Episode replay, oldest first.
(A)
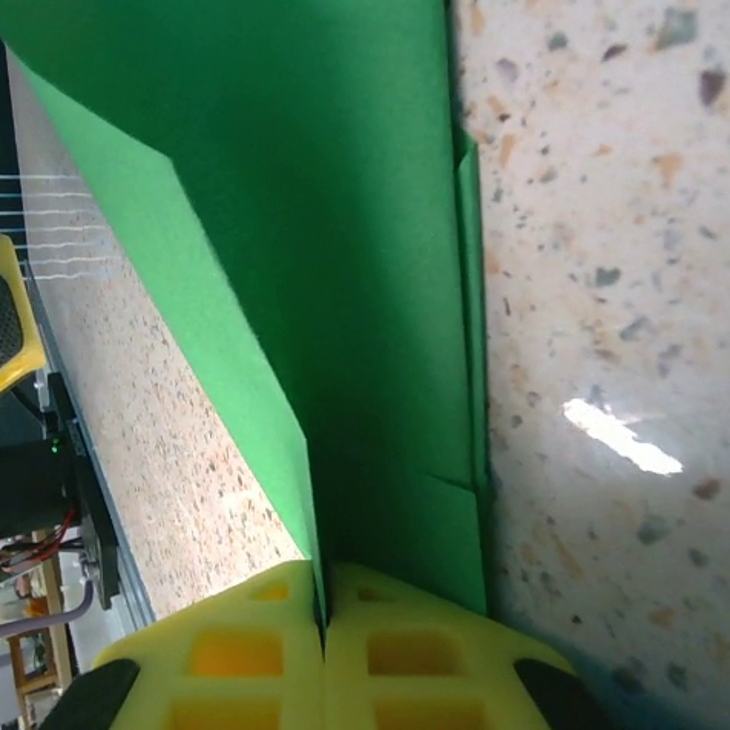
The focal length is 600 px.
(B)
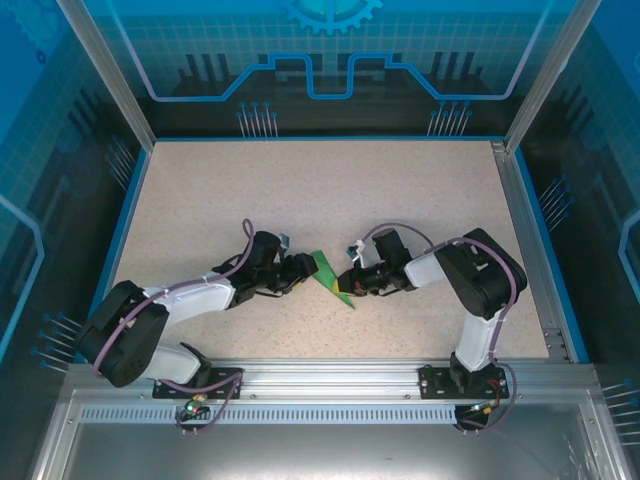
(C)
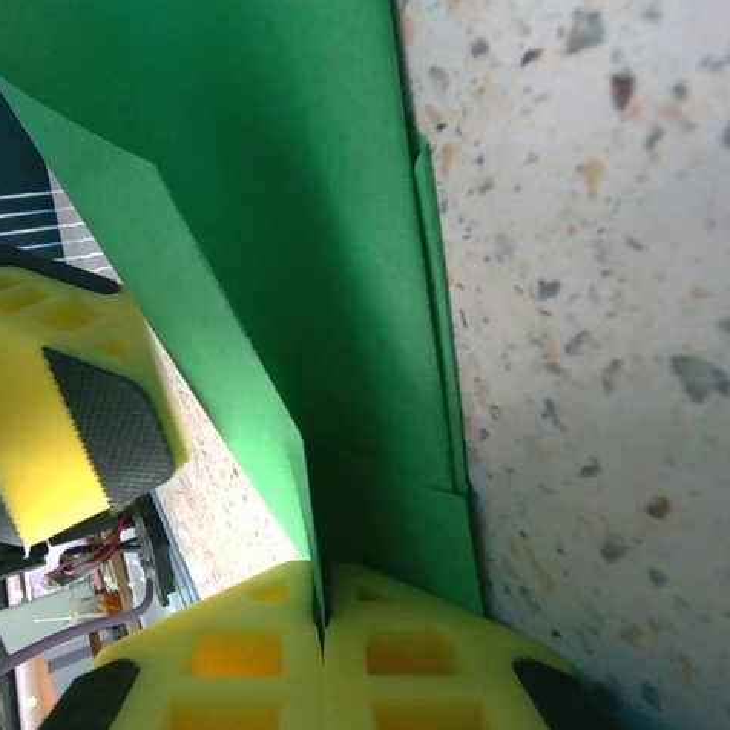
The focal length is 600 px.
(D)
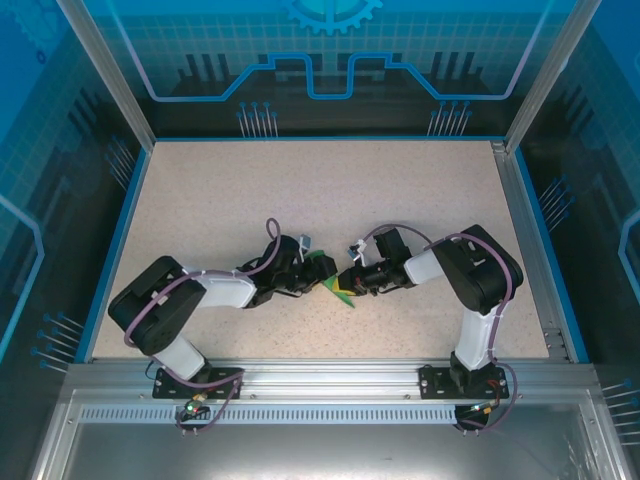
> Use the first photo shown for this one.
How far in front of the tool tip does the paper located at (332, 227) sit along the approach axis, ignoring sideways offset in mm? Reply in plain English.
Moving straight along its axis, the tool tip reaches the level of the paper located at (332, 227) after 8 mm.
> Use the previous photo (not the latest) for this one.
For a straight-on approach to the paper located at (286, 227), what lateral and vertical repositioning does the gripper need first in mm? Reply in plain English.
Lining up the fingers on the paper located at (286, 227) means moving them 5 mm to the left and 54 mm up.
